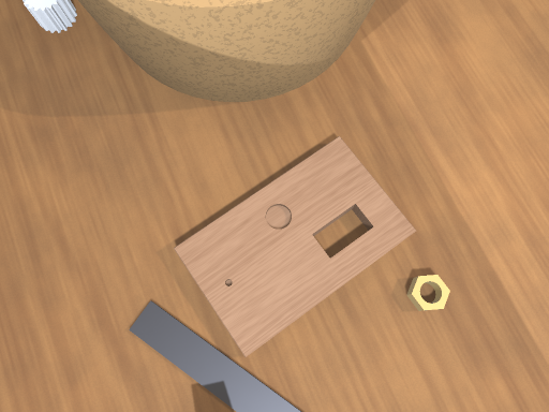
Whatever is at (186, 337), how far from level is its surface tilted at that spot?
1°
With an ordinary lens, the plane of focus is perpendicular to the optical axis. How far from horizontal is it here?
15°
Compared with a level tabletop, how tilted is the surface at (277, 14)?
87°
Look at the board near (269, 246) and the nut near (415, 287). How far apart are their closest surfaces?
0.8 inches
